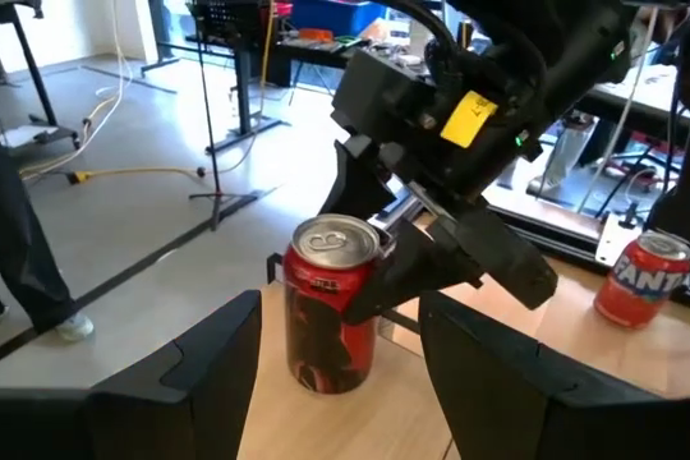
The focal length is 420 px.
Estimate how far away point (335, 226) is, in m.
0.267
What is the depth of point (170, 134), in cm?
318.0
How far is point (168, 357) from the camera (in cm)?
6.9
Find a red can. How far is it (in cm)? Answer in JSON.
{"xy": [653, 263], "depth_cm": 48.9}
